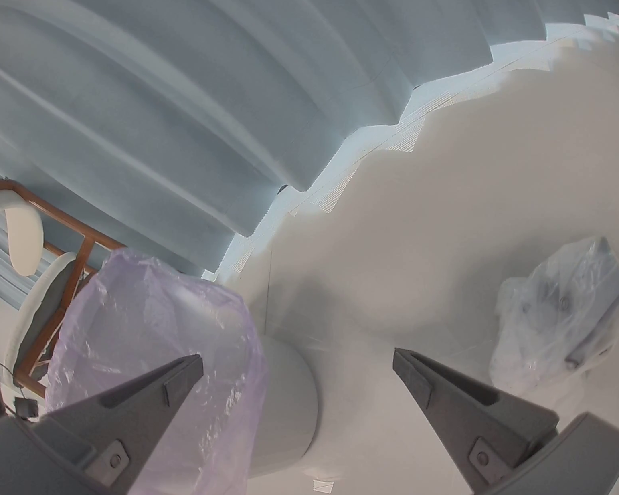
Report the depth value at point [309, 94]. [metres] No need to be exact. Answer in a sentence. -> Point [309, 94] sits 0.36 metres from the camera.
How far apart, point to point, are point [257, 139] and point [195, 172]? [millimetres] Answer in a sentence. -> The vector from point [257, 139] to point [195, 172] has a length of 168 millimetres.
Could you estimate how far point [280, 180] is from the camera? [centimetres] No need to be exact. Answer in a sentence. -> Point [280, 180] has a depth from the camera of 50 centimetres.
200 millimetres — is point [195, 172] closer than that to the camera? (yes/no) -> no
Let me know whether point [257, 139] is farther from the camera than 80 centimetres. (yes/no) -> no
